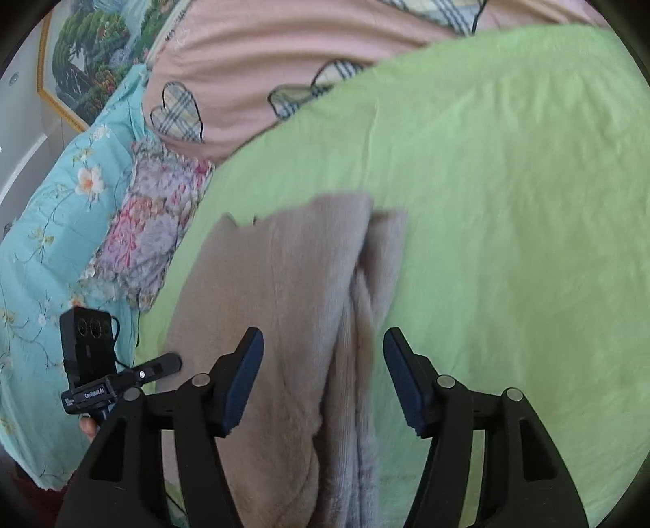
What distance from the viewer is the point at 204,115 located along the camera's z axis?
0.440 metres

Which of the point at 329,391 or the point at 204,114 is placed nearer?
the point at 329,391

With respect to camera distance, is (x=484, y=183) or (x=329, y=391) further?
(x=484, y=183)

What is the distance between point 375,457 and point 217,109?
604 mm

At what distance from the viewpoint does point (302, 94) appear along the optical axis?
383 millimetres

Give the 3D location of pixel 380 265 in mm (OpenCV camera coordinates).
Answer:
(39, -2, 164)

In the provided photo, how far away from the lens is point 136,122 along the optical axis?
0.479 metres

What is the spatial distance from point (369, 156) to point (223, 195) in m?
0.325

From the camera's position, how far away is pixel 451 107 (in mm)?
209

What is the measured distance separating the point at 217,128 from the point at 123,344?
559 millimetres

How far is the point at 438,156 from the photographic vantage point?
206 millimetres

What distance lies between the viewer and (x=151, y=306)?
1.659 ft

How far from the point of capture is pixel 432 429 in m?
0.061

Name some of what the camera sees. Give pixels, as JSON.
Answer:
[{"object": "turquoise floral cover", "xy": [45, 228]}]

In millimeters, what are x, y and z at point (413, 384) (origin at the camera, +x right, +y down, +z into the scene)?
(31, 40, 76)

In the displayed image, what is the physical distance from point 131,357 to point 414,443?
612 millimetres

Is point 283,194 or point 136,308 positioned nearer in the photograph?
point 283,194

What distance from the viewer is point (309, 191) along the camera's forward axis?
0.293 m
